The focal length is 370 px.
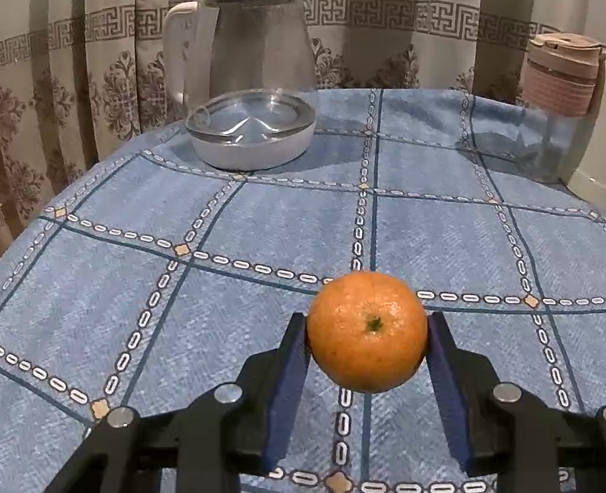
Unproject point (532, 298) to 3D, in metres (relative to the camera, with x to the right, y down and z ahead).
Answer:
(0.161, 0.040, 0.227)

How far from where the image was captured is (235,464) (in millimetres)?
69

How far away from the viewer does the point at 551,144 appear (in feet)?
1.20

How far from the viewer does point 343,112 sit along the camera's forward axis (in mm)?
469

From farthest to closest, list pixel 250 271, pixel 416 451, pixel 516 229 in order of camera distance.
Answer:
pixel 516 229
pixel 250 271
pixel 416 451

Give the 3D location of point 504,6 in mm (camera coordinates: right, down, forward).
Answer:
(291, -367, 416)

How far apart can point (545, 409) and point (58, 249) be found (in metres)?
0.31

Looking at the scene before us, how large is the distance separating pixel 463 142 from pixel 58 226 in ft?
1.52

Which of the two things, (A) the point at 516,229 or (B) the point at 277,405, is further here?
(A) the point at 516,229

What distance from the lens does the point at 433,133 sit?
0.44m

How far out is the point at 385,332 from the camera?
102 millimetres

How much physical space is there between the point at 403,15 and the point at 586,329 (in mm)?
490

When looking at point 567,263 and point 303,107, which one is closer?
point 567,263

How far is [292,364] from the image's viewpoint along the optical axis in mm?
100

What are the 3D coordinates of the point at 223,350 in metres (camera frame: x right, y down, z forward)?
(-0.047, 0.059, 0.205)

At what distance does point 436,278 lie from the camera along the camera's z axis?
0.815 ft

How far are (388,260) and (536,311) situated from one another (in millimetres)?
114

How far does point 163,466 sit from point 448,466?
13.6cm

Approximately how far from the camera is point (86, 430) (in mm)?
156

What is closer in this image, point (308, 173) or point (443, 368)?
point (443, 368)

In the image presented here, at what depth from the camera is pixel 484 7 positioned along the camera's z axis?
0.43 m

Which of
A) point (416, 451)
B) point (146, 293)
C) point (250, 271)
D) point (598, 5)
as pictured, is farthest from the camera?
point (598, 5)

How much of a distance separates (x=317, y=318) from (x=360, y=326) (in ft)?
0.05
